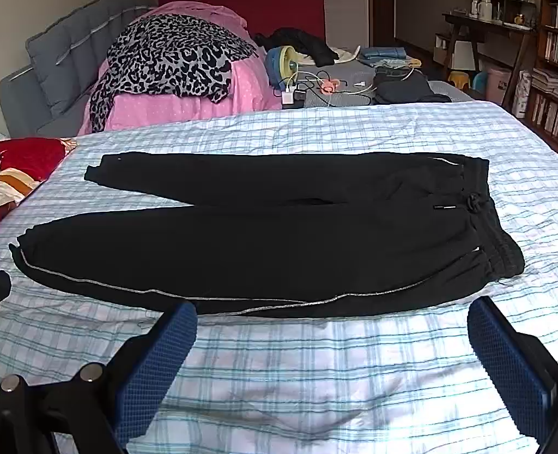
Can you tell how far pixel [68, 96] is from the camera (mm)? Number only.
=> 1350
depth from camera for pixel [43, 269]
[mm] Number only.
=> 447
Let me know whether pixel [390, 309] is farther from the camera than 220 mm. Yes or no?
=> Yes.
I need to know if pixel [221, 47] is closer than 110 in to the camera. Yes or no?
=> Yes.
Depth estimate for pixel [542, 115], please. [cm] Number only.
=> 189.9
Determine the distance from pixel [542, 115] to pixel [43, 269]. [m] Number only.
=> 2.934
